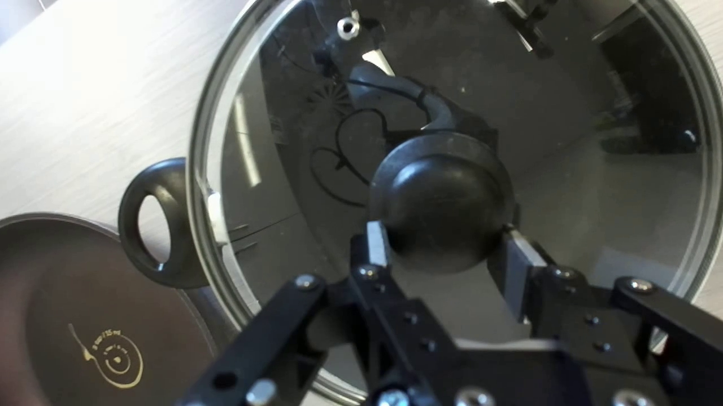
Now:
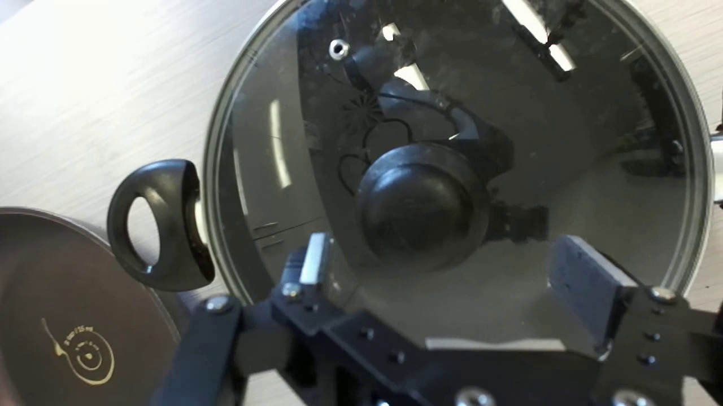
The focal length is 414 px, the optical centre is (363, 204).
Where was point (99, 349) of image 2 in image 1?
[127, 353]
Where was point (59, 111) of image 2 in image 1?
[77, 116]
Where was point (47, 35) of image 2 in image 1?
[63, 41]
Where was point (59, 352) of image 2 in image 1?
[87, 356]
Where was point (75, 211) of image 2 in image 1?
[99, 214]
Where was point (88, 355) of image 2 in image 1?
[116, 359]
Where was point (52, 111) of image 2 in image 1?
[71, 117]
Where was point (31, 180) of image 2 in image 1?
[53, 186]
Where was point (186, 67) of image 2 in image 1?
[203, 65]
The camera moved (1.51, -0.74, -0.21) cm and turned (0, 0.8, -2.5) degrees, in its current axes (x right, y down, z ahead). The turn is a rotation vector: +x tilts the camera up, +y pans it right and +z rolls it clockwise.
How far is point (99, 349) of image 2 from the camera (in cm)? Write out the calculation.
Same point in image 1: (127, 353)
Lens distortion: small
Without the rotation = (127, 353) rotated by (0, -0.8, 2.5) degrees = (113, 344)
Shift in x = 113 - 99 = 14 px
Pixels from centre = 113 - 363 = -250 px
Depth = (focal length * move right - pixels from centre * move ahead) / shift = (414 * 1.51 - (-250) * (-0.21)) / 14 = (625.14 - 52.5) / 14 = 572.64 / 14 = 40.9 cm
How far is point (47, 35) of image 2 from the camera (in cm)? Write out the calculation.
Same point in image 1: (63, 41)
Lens distortion: small
Without the rotation = (63, 41) rotated by (0, -0.8, 2.5) degrees = (62, 26)
Shift in x = 62 - 47 = 15 px
Pixels from centre = 62 - 363 = -301 px
Depth = (focal length * move right - pixels from centre * move ahead) / shift = (414 * 1.51 - (-301) * (-0.21)) / 15 = (625.14 - 63.21) / 15 = 561.93 / 15 = 37.5 cm
